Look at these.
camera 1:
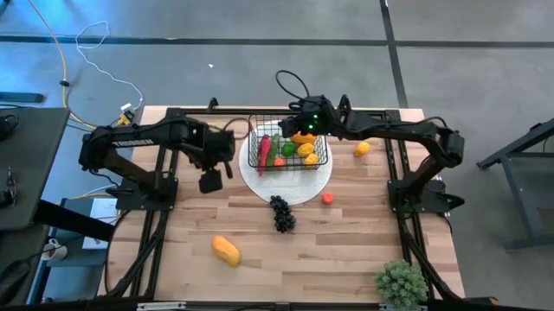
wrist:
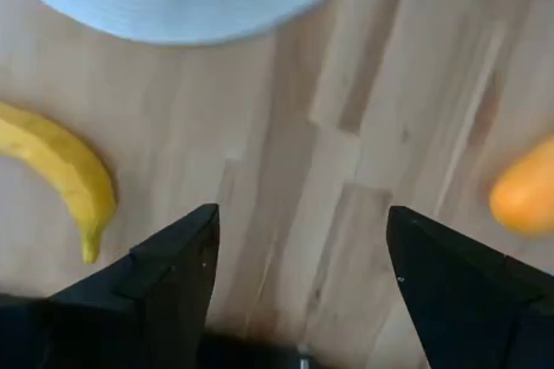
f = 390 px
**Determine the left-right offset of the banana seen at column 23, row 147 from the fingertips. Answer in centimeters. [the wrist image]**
left: 20cm

